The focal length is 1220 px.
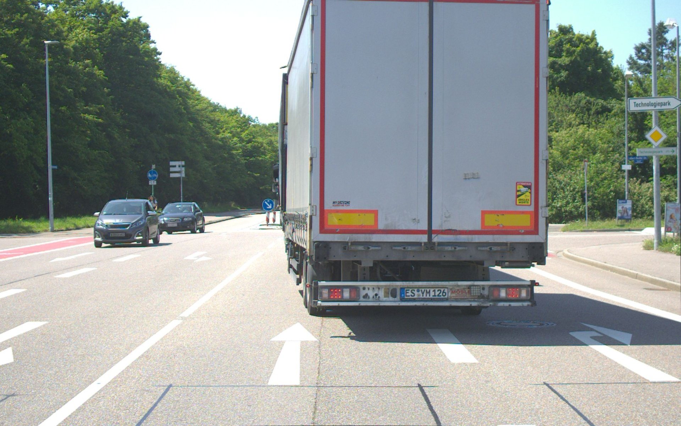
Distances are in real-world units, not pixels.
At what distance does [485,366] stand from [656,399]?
2.16 metres

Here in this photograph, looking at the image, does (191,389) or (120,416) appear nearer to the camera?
(120,416)

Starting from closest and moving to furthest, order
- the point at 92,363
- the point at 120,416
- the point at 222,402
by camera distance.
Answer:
the point at 120,416 < the point at 222,402 < the point at 92,363

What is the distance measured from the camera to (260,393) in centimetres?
925

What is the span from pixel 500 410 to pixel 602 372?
85.2 inches

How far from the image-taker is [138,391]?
30.8 ft

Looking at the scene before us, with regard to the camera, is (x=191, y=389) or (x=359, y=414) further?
(x=191, y=389)

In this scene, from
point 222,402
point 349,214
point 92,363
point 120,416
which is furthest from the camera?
point 349,214

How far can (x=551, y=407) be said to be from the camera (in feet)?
28.7

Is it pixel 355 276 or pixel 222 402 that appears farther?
pixel 355 276

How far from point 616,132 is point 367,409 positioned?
61.8 m

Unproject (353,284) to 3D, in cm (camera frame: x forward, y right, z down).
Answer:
(1488, 19, 92)

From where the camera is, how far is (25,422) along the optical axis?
809 cm

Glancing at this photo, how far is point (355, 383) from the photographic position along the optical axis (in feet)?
32.3

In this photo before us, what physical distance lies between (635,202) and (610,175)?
670 centimetres

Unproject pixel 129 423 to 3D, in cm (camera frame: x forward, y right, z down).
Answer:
(808, -139, 142)

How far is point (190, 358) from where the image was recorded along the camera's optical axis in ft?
37.0

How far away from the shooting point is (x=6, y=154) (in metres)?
74.5

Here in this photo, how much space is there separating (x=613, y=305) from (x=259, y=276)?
25.2 ft

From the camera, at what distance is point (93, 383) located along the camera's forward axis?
387 inches

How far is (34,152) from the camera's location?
7145 cm

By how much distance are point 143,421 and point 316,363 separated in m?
3.26

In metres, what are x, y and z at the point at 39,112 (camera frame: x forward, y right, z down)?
(74.71, -18.35, -5.87)
